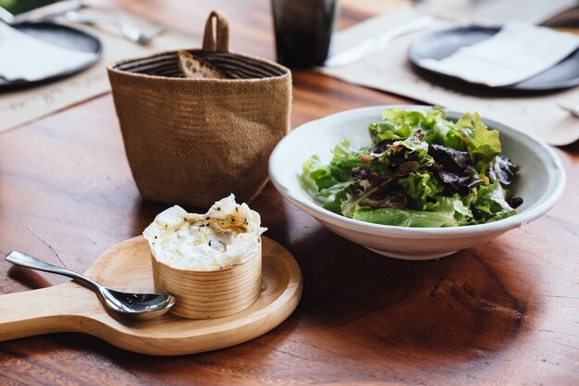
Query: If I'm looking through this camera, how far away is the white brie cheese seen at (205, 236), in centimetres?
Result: 74.4
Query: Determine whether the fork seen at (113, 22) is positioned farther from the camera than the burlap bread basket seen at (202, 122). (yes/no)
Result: yes
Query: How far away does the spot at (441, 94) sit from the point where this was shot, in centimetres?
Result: 110.2
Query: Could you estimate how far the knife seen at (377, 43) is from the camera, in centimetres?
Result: 125.9
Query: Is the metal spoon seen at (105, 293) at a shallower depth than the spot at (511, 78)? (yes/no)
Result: yes
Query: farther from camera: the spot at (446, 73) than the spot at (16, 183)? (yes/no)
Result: yes
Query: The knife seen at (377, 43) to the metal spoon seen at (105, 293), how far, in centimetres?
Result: 63.2
